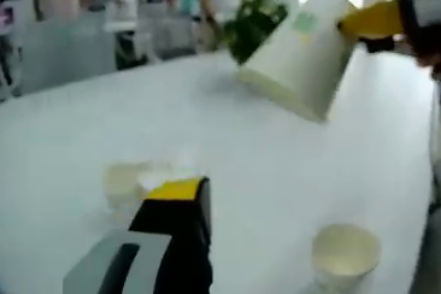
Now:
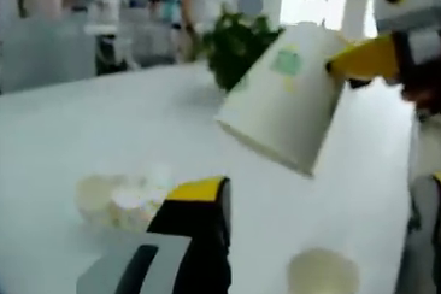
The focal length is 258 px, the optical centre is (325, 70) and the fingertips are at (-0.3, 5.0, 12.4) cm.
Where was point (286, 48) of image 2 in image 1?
[303, 11]
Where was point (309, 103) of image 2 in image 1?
[322, 58]
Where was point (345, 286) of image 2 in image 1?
[366, 259]
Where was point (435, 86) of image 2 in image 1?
out of view
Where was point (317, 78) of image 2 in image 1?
[329, 36]
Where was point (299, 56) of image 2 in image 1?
[314, 16]
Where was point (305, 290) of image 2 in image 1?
[327, 267]
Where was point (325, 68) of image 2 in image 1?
[337, 27]
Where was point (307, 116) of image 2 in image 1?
[320, 70]
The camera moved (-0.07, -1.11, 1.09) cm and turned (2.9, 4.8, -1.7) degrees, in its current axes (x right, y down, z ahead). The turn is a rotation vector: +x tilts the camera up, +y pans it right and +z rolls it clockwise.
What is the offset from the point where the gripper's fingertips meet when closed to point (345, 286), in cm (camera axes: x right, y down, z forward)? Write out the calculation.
Match in image 1: (366, 259)
Lens distortion: too large to triangulate
Estimated depth ≈ 18.2 cm
Right of the camera ≈ 1.9 cm
Down from the camera ≈ 20.8 cm
From the fingertips = (right, down, depth) − fingertips = (1.9, 20.8, 18.2) − (-0.3, 5.0, 12.4) = (2.2, 15.8, 5.8) cm
Between the fingers? no
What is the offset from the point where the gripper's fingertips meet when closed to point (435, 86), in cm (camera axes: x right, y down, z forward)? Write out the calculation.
Match in image 1: out of view, so can't triangulate
Estimated depth ≈ 23.6 cm
Right of the camera ≈ 10.8 cm
Down from the camera ≈ 1.6 cm
From the fingertips = (right, down, depth) − fingertips = (10.8, 1.6, 23.6) − (-0.3, 5.0, 12.4) = (11.1, -3.4, 11.2) cm
Between the fingers? no
